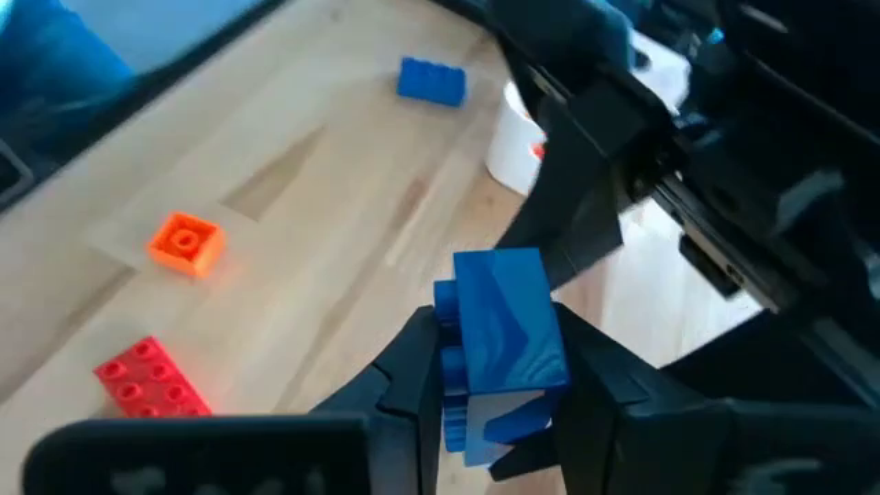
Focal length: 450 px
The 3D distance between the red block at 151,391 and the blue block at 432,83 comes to 33.4 cm.
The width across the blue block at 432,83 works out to 3.5 cm.
